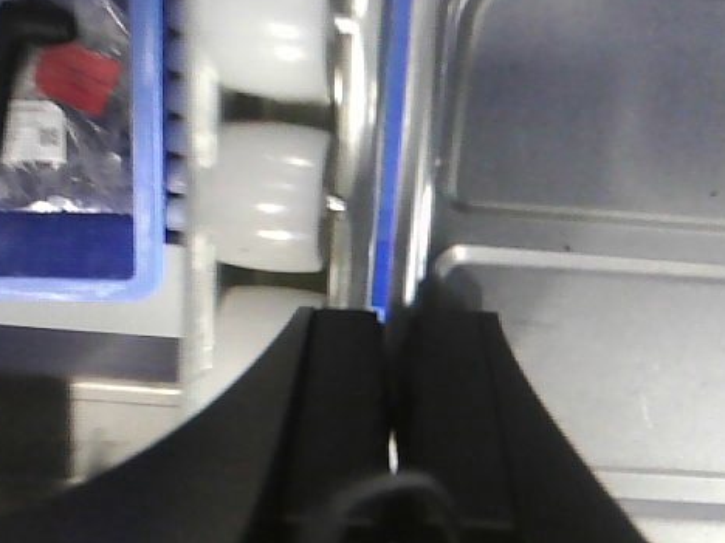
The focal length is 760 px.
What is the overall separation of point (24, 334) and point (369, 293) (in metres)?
0.10

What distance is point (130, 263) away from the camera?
1.909 feet

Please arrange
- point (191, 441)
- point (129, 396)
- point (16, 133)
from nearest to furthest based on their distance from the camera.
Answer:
1. point (191, 441)
2. point (129, 396)
3. point (16, 133)

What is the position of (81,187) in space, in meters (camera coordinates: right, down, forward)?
(-0.228, -0.068, 0.624)

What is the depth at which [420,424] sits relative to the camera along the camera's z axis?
0.289 ft

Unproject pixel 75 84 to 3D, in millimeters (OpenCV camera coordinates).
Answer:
(-224, -146, 592)

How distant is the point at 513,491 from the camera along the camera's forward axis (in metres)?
0.08

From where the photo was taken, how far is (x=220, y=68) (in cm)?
14.0

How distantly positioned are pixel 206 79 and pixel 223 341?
0.05 metres

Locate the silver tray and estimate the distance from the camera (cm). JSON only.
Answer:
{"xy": [677, 172], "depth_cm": 13.7}

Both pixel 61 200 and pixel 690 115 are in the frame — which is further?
pixel 61 200

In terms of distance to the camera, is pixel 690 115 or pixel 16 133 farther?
pixel 16 133

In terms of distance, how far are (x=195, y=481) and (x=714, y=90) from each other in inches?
4.36

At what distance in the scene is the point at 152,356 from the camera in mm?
207

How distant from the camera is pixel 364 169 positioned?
0.489ft

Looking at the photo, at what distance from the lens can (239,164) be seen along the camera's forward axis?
0.14 metres

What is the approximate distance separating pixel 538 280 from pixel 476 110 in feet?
0.11

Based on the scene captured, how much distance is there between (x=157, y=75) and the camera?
529mm
